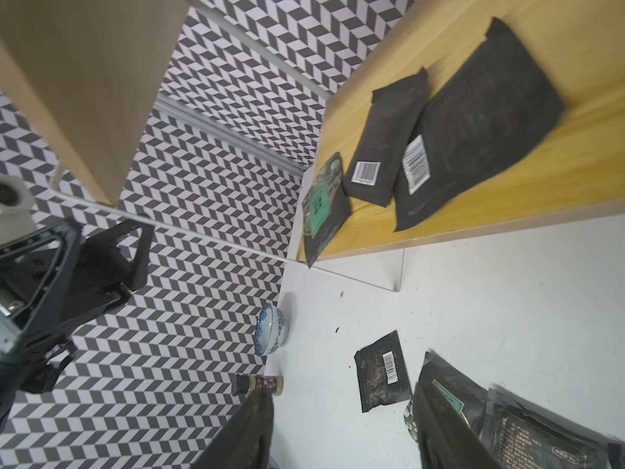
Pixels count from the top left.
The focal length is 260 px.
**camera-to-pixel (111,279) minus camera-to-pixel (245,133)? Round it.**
about -51 cm

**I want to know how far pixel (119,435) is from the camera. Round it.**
about 58 cm

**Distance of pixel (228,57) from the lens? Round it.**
about 56 cm

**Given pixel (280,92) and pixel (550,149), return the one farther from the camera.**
pixel (280,92)

